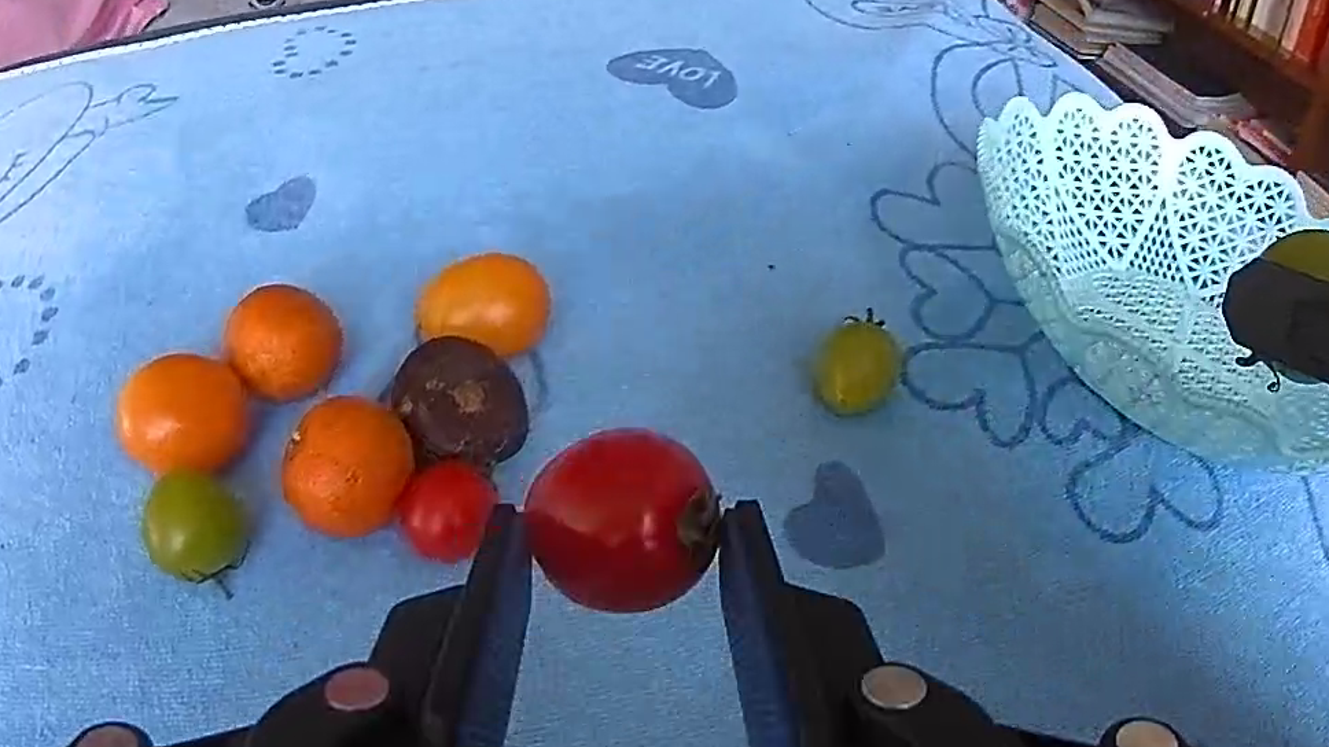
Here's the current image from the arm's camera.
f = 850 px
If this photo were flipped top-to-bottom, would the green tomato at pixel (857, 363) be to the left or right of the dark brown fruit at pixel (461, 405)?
right

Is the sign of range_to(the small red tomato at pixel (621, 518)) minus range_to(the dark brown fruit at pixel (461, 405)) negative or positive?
negative

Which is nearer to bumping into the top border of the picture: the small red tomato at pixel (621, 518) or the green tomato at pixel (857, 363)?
the green tomato

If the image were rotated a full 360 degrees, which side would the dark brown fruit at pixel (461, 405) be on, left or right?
left

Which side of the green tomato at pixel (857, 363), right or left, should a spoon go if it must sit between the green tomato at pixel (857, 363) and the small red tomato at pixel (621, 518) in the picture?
left

